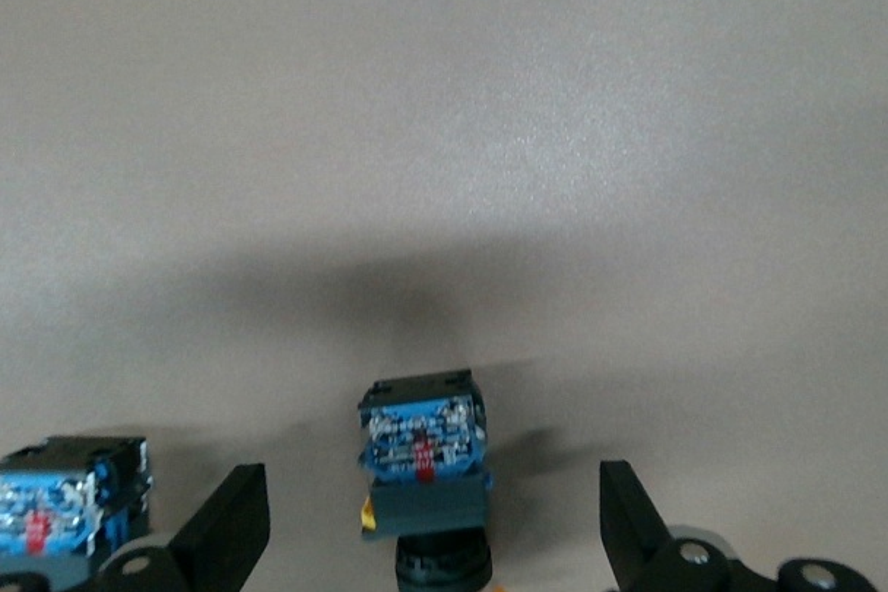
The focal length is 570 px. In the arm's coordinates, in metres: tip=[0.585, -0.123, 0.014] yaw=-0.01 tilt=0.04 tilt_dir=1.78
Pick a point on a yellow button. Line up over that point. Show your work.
Yellow button: pixel (368, 515)
Where the gripper would land: (433, 472)
Offset right in the image ≈ -0.020 m
Offset up in the image ≈ -0.014 m
Image right, in the arm's axes = (cos(yaw), sin(yaw)) = (cos(-0.01), sin(-0.01)) = (1.000, -0.010)
Image up, in the arm's axes = (-sin(yaw), cos(yaw)) = (0.010, 1.000)
Move = offset right × image right + offset up × image up = -0.020 × (1.000, -0.010) + (-0.014) × (0.010, 1.000) = (-0.020, -0.014) m
Target = tip + move = (0.585, -0.123) + (-0.020, -0.014) = (0.565, -0.137) m
Distance to move = √((-0.020)² + (-0.014)²) = 0.024 m
Lined up before the move (within 0.02 m)? 0.024 ≥ 0.02, so no
